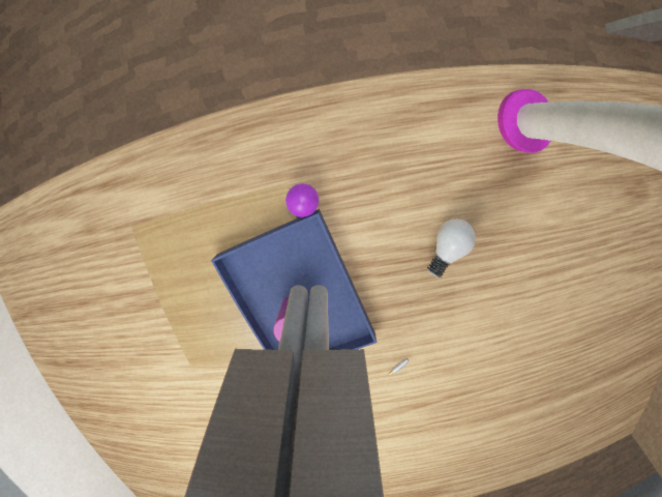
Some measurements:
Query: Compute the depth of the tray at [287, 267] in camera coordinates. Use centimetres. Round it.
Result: 48 cm
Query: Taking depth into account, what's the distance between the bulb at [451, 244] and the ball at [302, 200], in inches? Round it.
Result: 8 in
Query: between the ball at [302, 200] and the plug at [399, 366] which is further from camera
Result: The plug
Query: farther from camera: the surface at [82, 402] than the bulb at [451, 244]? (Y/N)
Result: Y
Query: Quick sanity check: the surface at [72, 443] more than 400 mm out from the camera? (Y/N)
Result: Y
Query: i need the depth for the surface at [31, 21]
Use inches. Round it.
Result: 40 in
